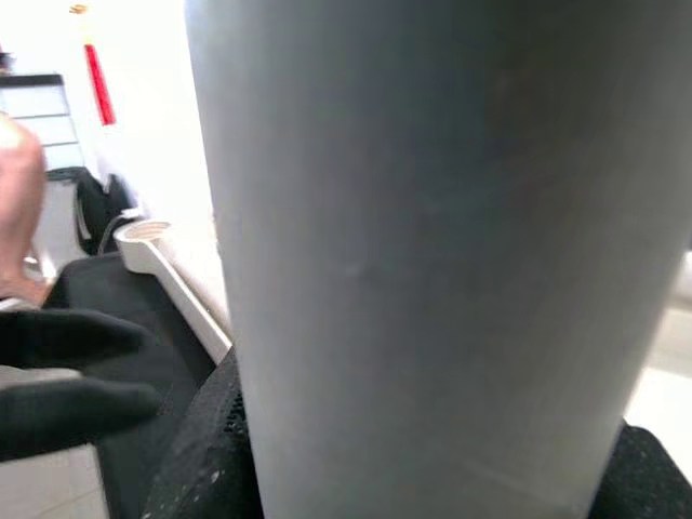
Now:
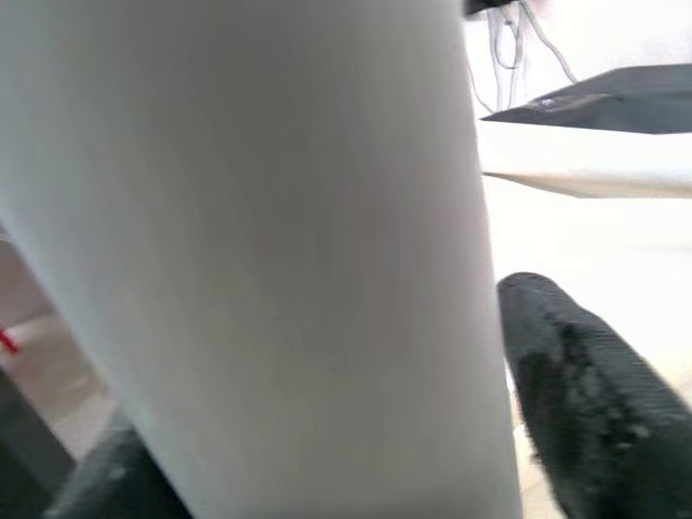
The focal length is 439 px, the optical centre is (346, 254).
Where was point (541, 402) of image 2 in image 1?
on the gripper
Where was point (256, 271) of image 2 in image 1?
out of view
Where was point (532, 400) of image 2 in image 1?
on the gripper
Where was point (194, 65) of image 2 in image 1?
out of view
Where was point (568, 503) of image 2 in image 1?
on the gripper
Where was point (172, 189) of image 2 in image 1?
out of view
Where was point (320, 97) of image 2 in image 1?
out of view
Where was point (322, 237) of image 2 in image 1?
out of view
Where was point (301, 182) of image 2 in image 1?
out of view
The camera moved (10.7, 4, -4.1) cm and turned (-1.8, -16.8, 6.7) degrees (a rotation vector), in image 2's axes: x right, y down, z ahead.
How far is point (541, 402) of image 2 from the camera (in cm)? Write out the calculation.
Same point in image 1: it moves with the camera, so can't triangulate
Depth ≈ 7.0 cm
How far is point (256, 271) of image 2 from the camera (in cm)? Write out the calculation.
Same point in image 1: out of view, so can't triangulate
Depth ≈ 5.2 cm
